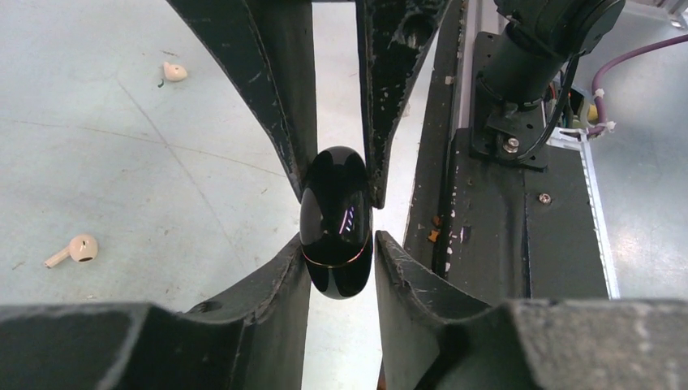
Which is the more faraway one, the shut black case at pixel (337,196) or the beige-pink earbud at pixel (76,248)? That's the beige-pink earbud.
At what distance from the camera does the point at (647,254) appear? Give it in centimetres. The point at (647,254) sits about 27.6 cm away.
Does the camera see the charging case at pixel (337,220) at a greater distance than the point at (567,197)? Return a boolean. False
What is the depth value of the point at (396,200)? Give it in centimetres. The point at (396,200) sits about 28.4 cm away.
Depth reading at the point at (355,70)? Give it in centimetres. Roughly 37.1 cm.
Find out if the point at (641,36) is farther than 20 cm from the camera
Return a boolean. True
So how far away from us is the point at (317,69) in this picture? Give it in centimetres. Estimated at 36.5 cm.
